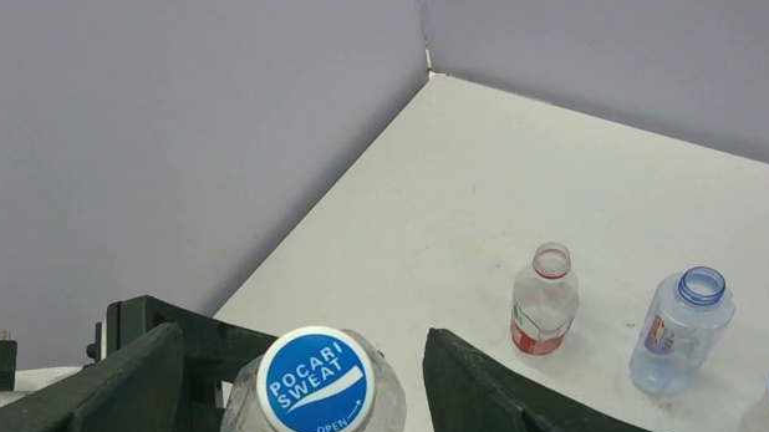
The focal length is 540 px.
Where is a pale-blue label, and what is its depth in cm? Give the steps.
Position in the image: (317, 384)
Opposite edges: (269, 369), (363, 400)
Size in pixels = √((363 − 269)² + (400 − 369)²) = 99 px
Real size ≈ 2.6 cm
Depth = focal length × real size ÷ size in pixels = 540 × 2.6 ÷ 99 = 14.2 cm
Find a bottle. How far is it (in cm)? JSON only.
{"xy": [691, 309], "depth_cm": 42.5}
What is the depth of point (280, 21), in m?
0.654
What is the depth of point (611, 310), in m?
0.605
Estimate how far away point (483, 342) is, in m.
0.630
